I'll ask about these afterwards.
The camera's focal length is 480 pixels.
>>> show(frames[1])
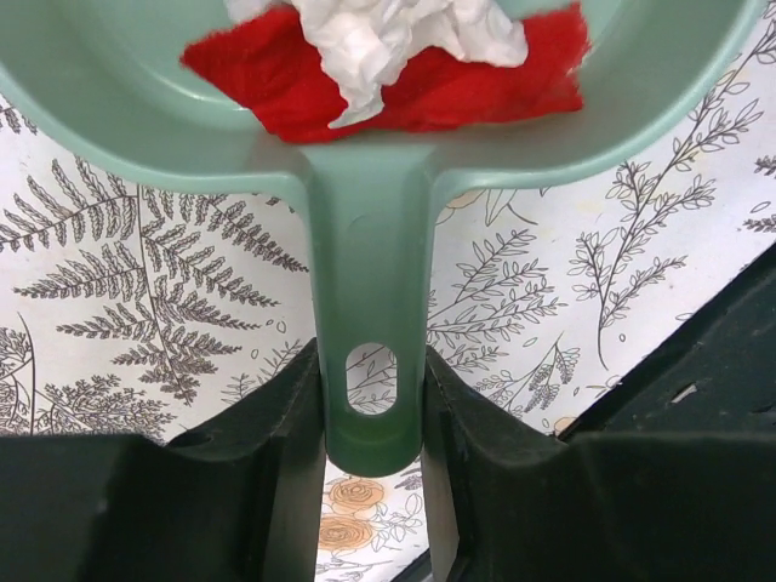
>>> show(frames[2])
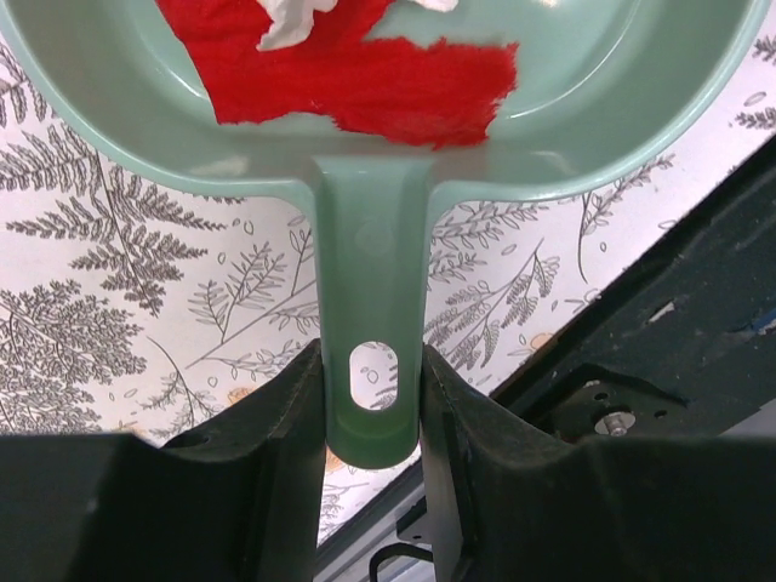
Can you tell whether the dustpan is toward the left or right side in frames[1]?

Left

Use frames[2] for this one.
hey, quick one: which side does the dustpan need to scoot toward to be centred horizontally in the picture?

Left

